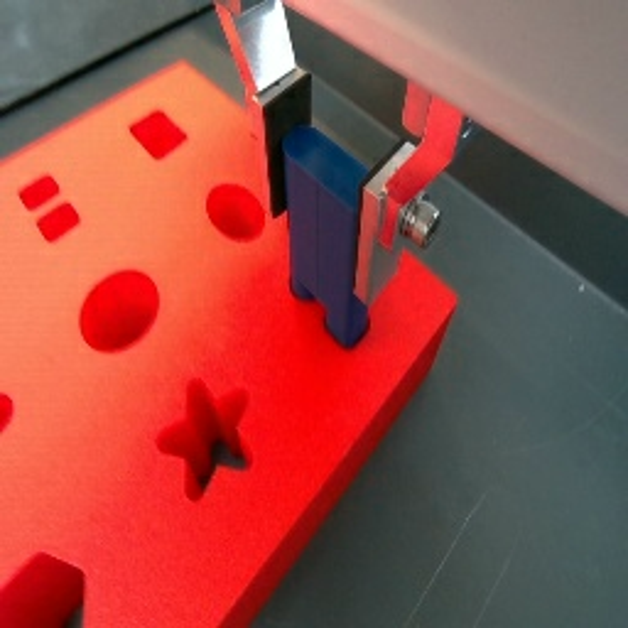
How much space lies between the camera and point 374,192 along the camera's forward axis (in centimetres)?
10.8

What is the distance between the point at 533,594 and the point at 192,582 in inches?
5.96

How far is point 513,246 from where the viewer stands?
0.878 feet

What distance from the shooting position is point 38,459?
5.74 inches

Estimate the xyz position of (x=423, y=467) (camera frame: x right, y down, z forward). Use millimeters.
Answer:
(60, 60, 198)

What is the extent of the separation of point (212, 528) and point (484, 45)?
0.134 m

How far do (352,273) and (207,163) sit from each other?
12.6 centimetres

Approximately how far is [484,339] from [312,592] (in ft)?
0.485

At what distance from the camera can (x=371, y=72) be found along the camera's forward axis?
0.315 meters

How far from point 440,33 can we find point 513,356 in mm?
198

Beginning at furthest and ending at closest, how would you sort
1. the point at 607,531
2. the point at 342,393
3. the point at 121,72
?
the point at 121,72 > the point at 607,531 > the point at 342,393

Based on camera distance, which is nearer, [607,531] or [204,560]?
[204,560]

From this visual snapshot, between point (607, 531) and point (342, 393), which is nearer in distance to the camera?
point (342, 393)

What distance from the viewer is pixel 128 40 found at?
1.213 ft

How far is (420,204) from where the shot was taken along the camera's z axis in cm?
10.7

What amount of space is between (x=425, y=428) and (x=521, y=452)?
0.166 ft

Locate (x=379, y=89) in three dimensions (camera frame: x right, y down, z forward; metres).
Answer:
(0.060, -0.140, 0.317)

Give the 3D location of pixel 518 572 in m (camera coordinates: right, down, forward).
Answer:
(0.099, 0.091, 0.177)

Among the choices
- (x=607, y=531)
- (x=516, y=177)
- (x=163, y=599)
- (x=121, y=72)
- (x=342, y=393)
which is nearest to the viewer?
(x=163, y=599)

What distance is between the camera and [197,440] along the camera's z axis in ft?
0.563

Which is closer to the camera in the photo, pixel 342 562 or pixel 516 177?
pixel 342 562

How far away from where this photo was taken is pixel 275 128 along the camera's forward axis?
133mm

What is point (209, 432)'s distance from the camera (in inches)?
7.38
